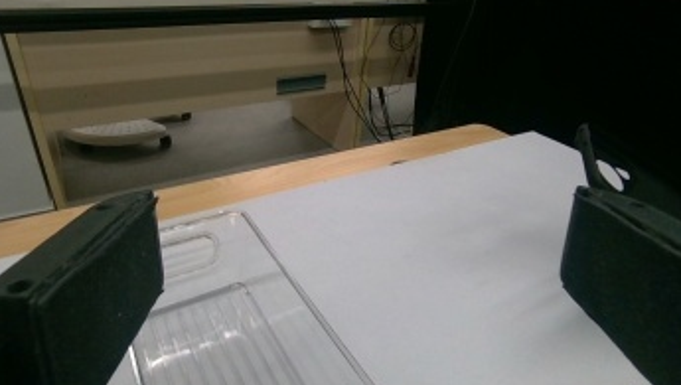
Of the spot at (528,186) and the spot at (437,6), the one nearer the lens is the spot at (528,186).
distance from the spot at (342,220) to the spot at (437,6) is roughly 1158 mm
The spot at (170,50) sits 1317 mm from the camera.
The distance separating the spot at (520,370) and the spot at (170,50) is roughly 1336 mm.
As the crow flies, the spot at (299,261) to the spot at (528,186) is 324 mm.
The z-distance from the camera to the spot at (299,261) is 395 mm.
From the lens, the spot at (520,370) is about 316 mm away.
